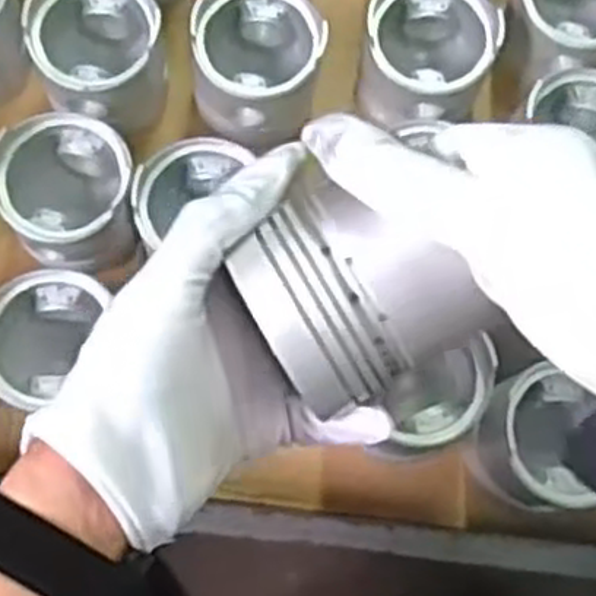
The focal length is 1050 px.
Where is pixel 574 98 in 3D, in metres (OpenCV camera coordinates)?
(0.180, -0.129, 0.676)

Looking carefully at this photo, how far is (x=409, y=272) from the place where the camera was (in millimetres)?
371

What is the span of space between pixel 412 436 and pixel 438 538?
0.06 m

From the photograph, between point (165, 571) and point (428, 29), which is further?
point (165, 571)

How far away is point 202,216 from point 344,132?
6.0cm

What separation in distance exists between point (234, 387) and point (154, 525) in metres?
0.07

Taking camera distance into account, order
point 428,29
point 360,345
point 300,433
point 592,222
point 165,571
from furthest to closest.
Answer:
point 165,571
point 428,29
point 300,433
point 360,345
point 592,222

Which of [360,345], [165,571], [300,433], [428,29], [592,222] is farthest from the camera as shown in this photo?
[165,571]

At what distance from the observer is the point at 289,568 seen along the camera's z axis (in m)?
1.26

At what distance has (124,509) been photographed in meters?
0.36

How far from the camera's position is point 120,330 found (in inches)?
14.56

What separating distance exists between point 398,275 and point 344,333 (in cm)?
2.9

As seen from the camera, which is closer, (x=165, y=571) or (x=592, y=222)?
(x=592, y=222)

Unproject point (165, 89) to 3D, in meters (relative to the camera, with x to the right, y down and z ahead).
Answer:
(-0.092, -0.145, 0.722)

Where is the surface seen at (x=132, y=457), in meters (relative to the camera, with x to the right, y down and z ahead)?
(-0.056, 0.054, 0.358)

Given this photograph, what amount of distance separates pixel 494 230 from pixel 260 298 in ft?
0.28

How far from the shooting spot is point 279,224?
38.7 cm

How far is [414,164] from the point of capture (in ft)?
1.20

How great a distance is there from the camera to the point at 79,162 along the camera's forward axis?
667mm

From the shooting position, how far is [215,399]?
1.292 ft

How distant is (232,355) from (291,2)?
0.33 m

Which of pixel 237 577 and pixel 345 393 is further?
pixel 237 577

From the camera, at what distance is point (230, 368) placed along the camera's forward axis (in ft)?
1.36
